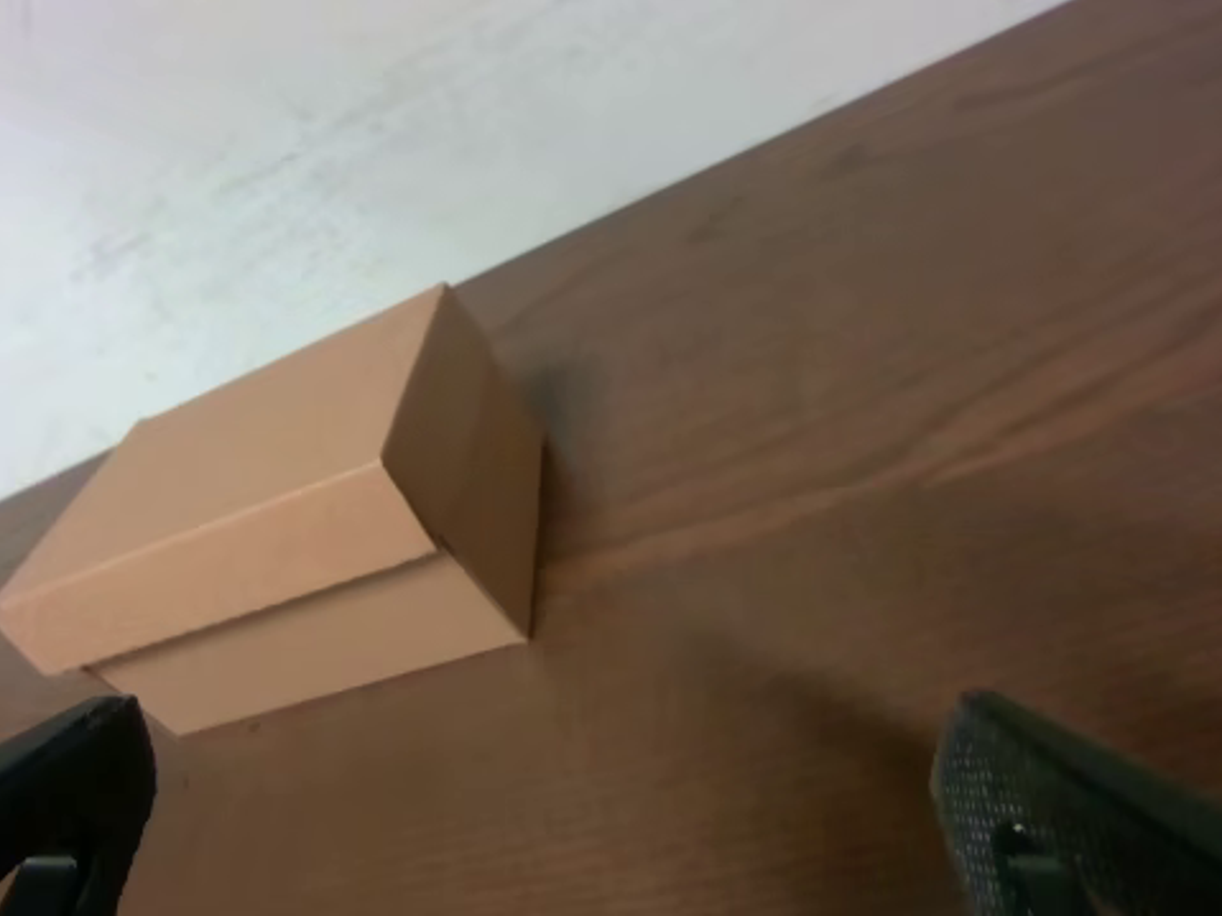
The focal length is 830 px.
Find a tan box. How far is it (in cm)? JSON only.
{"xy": [281, 560], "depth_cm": 29.5}
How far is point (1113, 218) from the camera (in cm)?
34.2
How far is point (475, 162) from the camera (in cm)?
58.0
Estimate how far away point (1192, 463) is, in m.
0.25
